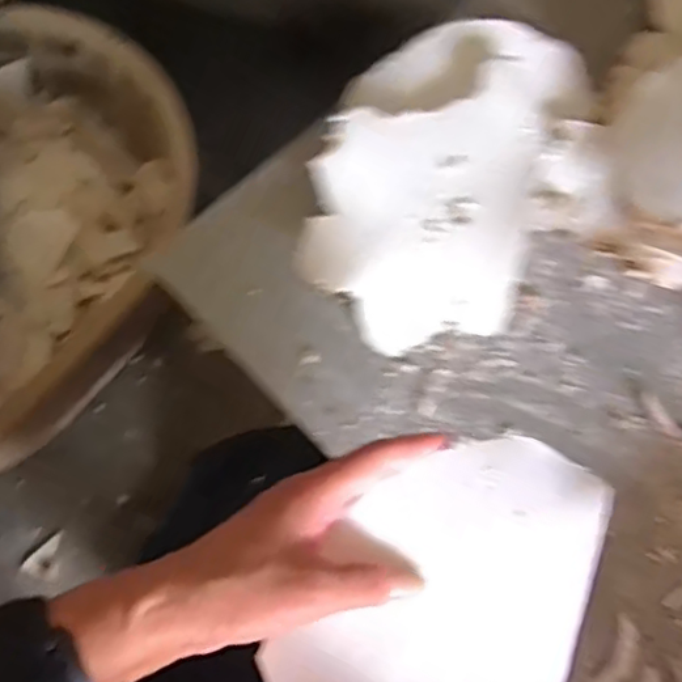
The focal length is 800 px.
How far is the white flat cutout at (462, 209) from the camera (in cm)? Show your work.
Endpoints: (509, 21), (378, 353)
Real size ≈ 23.5 cm
Size in the image = √((509 - 378)² + (353 - 21)²) = 357 px
Distance = focal length · real size / size in the image = 800 · 23.5 / 357 = 52.7 cm
